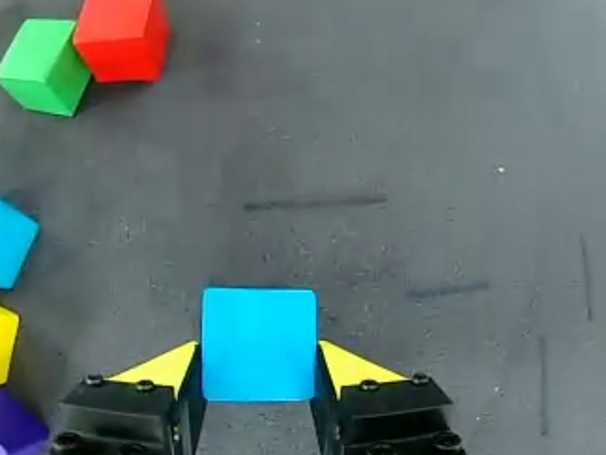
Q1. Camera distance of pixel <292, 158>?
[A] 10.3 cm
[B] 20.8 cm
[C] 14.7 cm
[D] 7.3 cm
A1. [C] 14.7 cm

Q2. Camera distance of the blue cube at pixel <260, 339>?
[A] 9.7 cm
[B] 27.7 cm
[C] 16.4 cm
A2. [A] 9.7 cm

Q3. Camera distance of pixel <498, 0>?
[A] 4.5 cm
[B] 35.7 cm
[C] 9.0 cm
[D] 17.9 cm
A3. [D] 17.9 cm

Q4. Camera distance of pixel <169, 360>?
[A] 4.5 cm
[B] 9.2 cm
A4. [B] 9.2 cm

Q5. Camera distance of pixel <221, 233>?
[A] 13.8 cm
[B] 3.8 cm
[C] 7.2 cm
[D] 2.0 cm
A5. [A] 13.8 cm

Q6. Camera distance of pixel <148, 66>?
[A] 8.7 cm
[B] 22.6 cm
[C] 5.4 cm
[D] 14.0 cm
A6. [D] 14.0 cm

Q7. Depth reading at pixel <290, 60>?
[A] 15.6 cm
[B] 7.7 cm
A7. [A] 15.6 cm

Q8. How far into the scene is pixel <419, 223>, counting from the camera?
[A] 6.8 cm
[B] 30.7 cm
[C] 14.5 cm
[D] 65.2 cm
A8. [C] 14.5 cm

